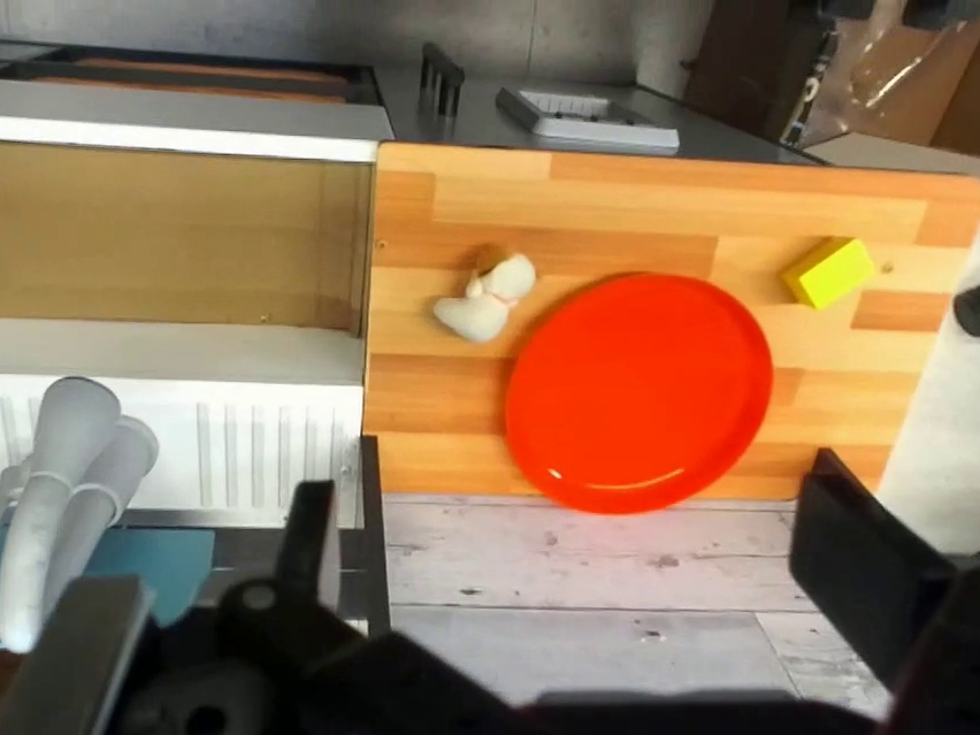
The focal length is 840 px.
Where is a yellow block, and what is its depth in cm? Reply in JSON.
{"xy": [829, 273], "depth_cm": 55.0}
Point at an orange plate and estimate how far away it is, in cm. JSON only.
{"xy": [638, 391], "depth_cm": 59.1}
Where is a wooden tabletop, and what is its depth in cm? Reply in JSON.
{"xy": [910, 219], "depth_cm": 55.5}
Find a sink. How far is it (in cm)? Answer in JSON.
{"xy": [139, 345], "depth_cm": 62.1}
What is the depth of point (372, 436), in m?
0.592
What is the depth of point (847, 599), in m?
0.143
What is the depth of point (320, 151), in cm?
52.8
